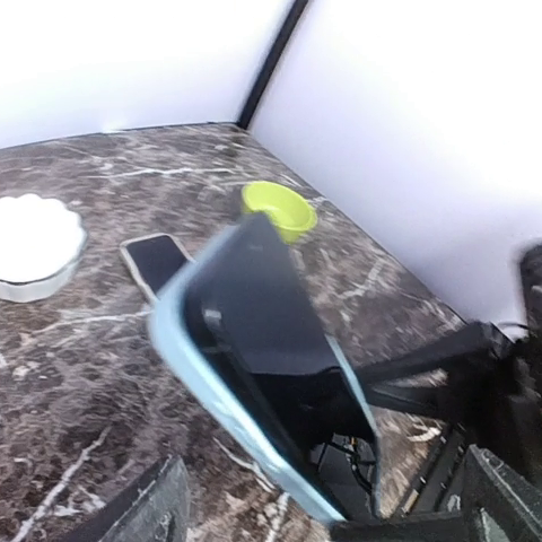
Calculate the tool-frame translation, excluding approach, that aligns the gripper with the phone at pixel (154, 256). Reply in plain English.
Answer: Go 19.7cm left and 7.1cm down.
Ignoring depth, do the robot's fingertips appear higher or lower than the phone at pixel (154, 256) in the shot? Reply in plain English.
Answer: In the shot, the robot's fingertips appear lower than the phone at pixel (154, 256).
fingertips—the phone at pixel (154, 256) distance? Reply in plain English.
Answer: Roughly 39.8cm.
